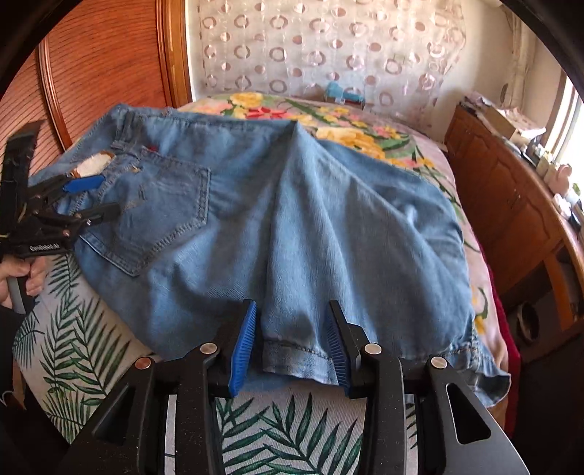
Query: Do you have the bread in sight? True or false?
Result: false
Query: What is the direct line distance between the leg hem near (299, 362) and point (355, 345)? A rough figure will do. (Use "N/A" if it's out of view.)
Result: 5 cm
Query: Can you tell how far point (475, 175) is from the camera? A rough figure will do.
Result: 116 cm
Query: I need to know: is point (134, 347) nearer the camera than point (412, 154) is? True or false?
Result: true
